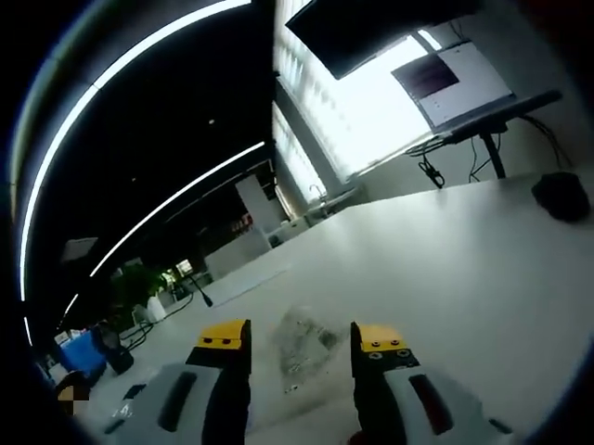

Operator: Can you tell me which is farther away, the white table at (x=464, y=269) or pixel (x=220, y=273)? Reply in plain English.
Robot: My answer is pixel (x=220, y=273).
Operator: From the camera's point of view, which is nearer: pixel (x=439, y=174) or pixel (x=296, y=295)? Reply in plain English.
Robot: Pixel (x=296, y=295) is closer.
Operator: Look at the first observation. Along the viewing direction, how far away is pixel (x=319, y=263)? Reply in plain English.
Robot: Around 40.7 cm.
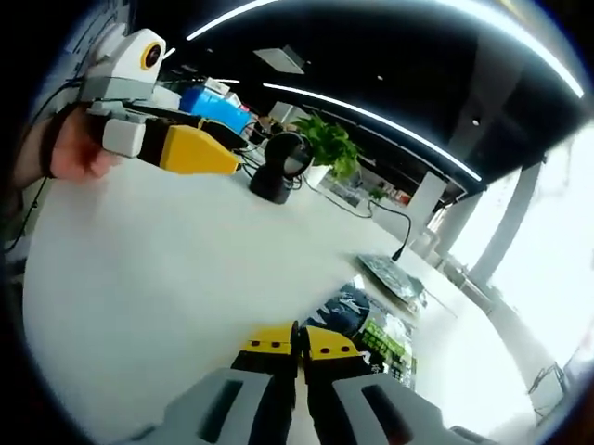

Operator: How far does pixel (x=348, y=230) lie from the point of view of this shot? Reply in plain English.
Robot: Approximately 49.2 cm.
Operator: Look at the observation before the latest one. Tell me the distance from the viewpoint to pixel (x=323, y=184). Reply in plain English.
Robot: 262.3 cm, roughly.
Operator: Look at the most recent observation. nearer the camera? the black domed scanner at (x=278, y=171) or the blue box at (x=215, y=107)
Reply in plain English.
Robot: Going with the black domed scanner.
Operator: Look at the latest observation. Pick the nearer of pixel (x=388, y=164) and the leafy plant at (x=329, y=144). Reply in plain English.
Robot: The nearer one is the leafy plant at (x=329, y=144).
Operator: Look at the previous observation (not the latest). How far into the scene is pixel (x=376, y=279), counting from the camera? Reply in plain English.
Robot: Roughly 23.0 cm.
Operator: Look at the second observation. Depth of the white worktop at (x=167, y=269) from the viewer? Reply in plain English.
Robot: Around 10.6 cm.
